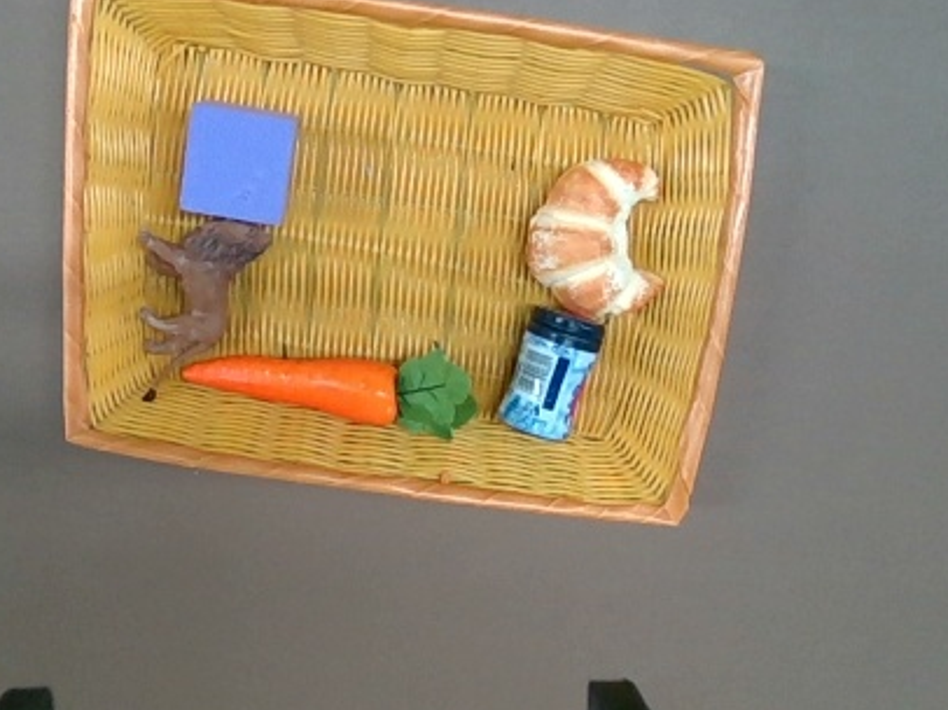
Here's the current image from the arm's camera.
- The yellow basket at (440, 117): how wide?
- 0.394 meters.
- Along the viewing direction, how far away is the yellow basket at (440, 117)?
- 0.564 meters.
